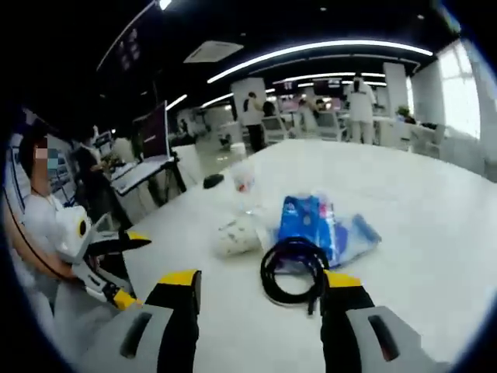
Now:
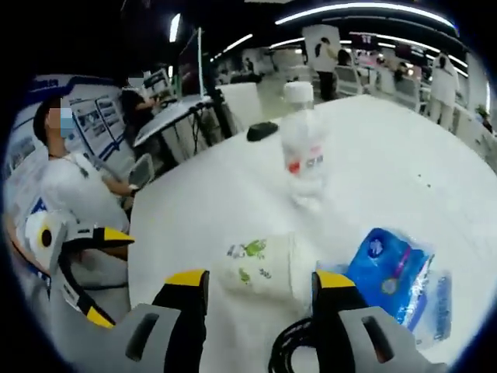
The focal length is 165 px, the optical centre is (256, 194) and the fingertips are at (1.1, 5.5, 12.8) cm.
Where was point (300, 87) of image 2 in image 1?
[233, 145]
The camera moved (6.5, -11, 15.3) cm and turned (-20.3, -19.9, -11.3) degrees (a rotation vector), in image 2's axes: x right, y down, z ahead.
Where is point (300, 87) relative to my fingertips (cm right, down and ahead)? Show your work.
In image 1: (233, 145)
Lens distortion: too large to triangulate
Depth by eye ~ 13.8 cm
Right of the camera ~ 4.5 cm
Down from the camera ~ -10.9 cm
Offset = (right, down, depth) - fingertips = (4.5, -10.9, 13.8) - (1.1, 5.5, 12.8) = (3.4, -16.4, 1.0) cm
Between the fingers? no
